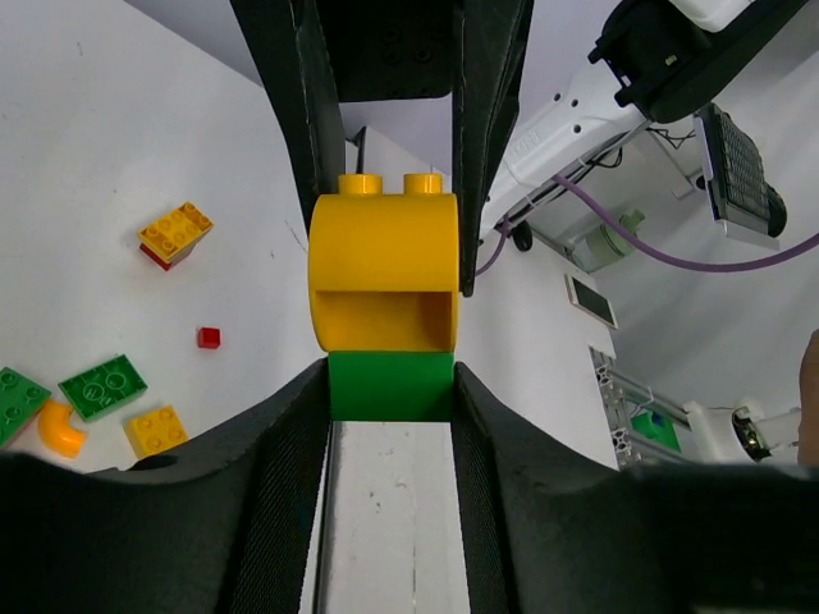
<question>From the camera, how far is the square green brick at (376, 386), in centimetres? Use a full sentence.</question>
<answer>In this image, the depth of the square green brick at (376, 386) is roughly 12 cm.</answer>
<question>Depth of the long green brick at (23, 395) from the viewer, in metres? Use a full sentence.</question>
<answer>The distance from the camera to the long green brick at (23, 395) is 0.31 m.</answer>
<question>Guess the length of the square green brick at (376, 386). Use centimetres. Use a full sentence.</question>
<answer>Taking its longest dimension, the square green brick at (376, 386) measures about 3 cm.</answer>
